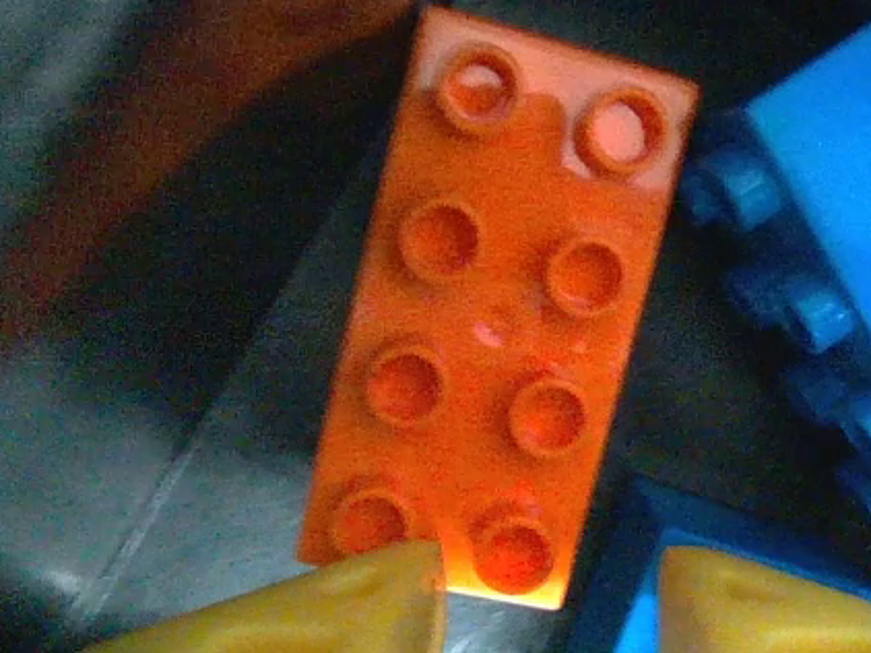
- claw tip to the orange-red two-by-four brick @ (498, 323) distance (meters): 0.03
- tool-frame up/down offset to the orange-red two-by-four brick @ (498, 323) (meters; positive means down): -0.03
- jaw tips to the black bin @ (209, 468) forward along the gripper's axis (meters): 0.03
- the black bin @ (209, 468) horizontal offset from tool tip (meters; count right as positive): -0.05
